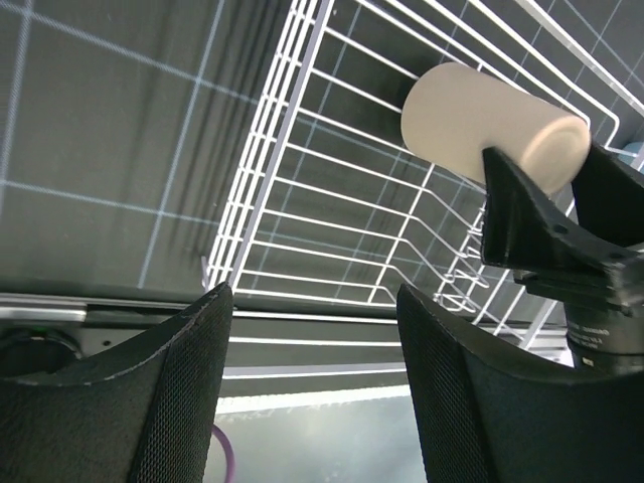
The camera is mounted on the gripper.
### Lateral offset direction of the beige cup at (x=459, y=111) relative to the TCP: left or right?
right

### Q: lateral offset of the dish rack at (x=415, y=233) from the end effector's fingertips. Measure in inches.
4.5 in right

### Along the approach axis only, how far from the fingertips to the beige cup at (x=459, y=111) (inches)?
approximately 7.0 in

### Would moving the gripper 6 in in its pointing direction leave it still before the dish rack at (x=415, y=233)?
yes

